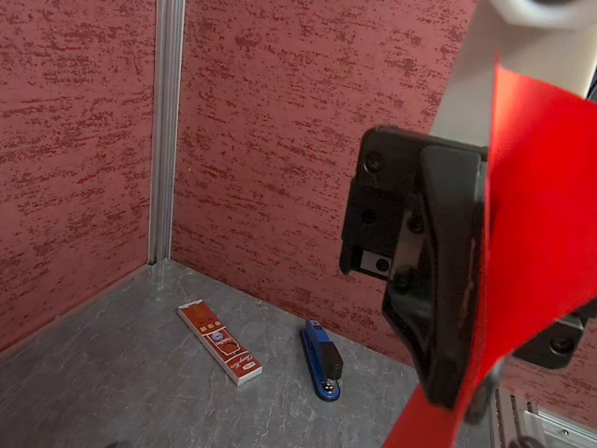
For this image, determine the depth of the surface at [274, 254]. 80.3cm
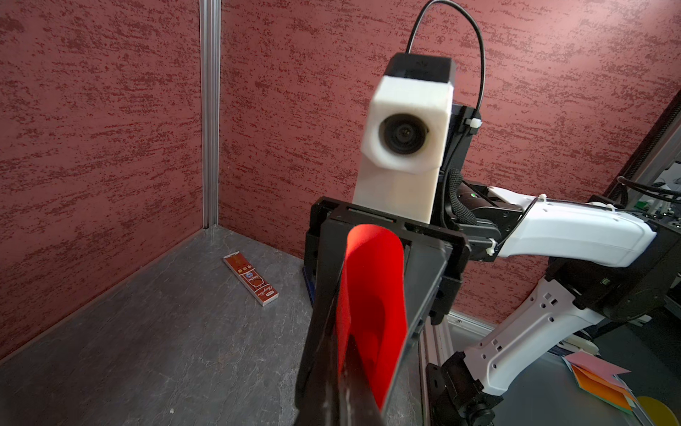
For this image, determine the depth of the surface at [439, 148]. 10.1cm
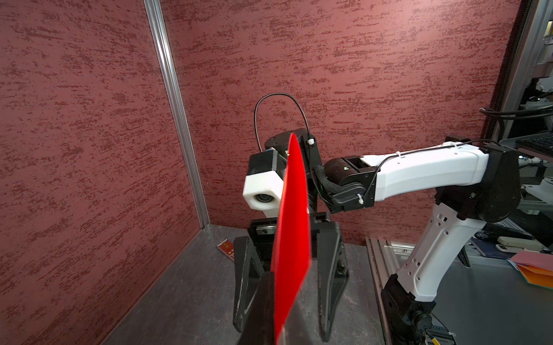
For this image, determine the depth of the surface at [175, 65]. 72.9cm
